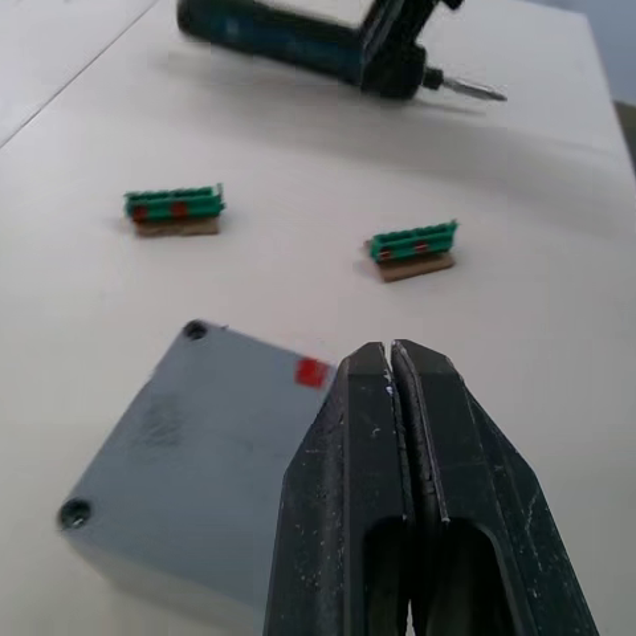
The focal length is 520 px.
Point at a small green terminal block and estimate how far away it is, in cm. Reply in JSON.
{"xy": [433, 239], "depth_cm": 26.9}
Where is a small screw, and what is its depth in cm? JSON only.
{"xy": [74, 513], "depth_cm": 12.4}
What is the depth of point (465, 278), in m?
0.278
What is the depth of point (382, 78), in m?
0.350
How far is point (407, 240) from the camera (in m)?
0.263
